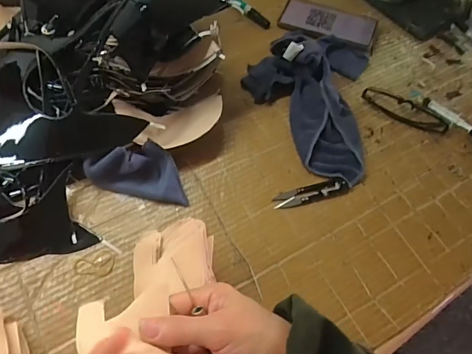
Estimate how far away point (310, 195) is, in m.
0.523
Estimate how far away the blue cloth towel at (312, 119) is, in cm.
58.3
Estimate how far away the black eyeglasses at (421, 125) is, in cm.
60.2
